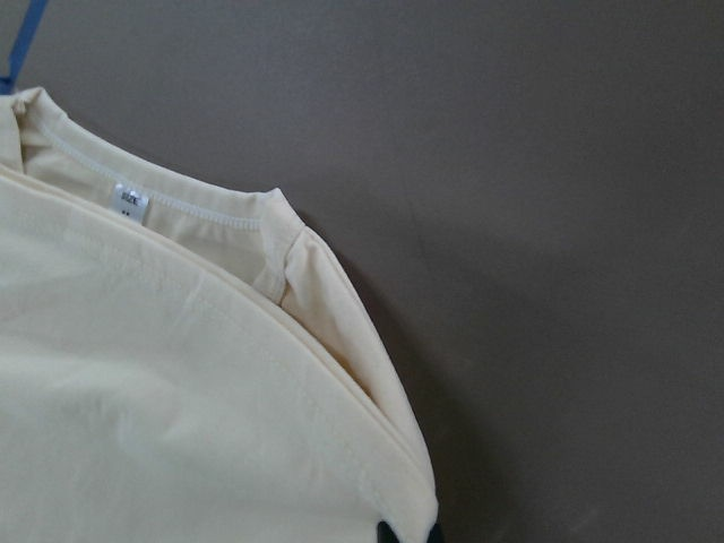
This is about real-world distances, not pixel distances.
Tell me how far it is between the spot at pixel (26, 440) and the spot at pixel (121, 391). ~7.1 cm.
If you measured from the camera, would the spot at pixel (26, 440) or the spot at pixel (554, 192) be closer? The spot at pixel (554, 192).
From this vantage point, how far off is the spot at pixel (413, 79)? ~22.0 cm.
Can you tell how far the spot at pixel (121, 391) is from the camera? ~24.1 cm.
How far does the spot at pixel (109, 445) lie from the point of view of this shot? ~24.8 cm.
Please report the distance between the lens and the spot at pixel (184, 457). ~22.9 cm.
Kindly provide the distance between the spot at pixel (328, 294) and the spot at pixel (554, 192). ~9.9 cm.
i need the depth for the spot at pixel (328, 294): ~21.7 cm.
